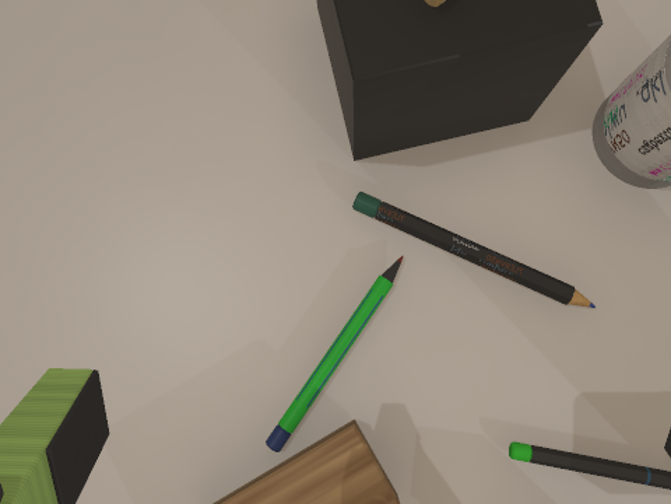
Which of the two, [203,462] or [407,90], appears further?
[203,462]

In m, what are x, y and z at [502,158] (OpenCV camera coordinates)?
(0.085, -0.047, 0.314)

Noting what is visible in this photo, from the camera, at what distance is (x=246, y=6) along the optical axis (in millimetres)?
332

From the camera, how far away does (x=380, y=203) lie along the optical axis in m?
0.304

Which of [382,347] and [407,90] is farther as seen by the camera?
[382,347]

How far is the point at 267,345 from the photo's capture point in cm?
30.4

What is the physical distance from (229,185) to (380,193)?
7.8 centimetres

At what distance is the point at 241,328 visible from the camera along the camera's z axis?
306mm

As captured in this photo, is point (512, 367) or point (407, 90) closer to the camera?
point (407, 90)

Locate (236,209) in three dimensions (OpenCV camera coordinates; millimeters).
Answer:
(-50, -22, 315)

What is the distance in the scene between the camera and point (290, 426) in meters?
0.290

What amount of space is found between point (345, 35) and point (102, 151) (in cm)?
16.2

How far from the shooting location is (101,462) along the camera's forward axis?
29.8 cm

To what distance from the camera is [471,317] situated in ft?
0.993

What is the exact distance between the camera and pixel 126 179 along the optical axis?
1.047 ft

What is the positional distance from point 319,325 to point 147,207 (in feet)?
0.353

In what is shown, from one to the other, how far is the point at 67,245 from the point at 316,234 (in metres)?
0.128
